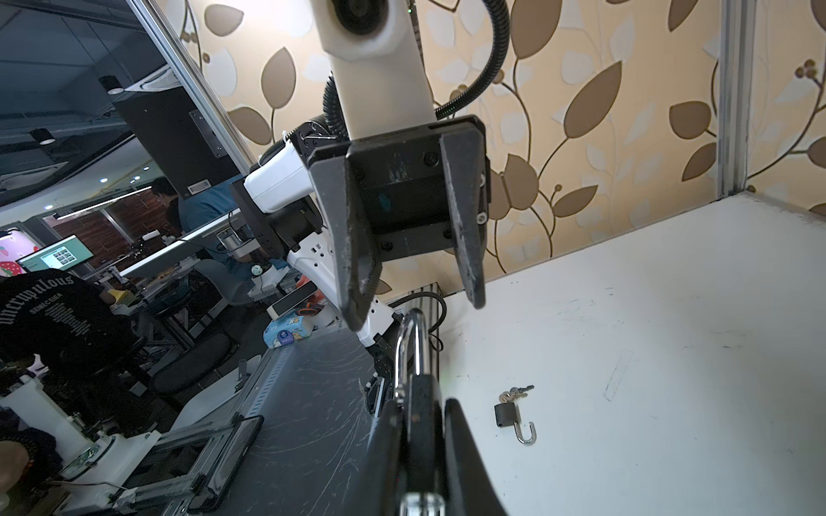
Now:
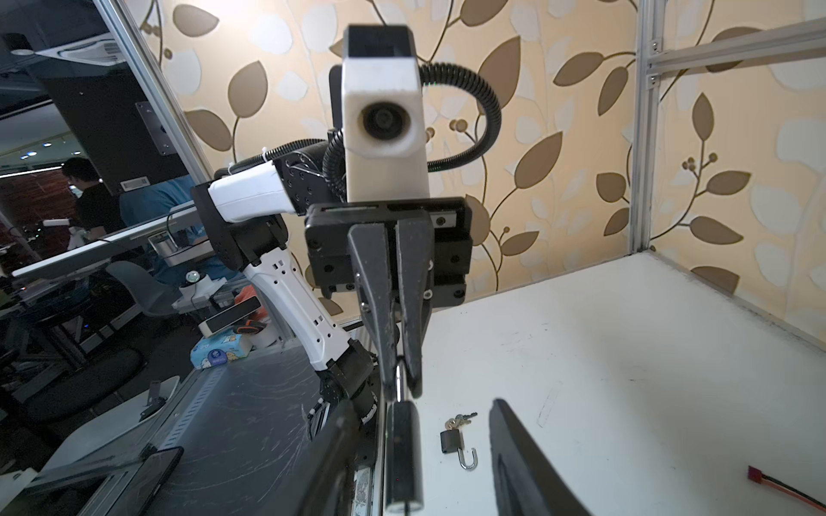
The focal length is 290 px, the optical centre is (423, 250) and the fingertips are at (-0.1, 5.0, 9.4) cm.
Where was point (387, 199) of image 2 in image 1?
[391, 130]
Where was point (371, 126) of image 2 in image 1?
[346, 17]
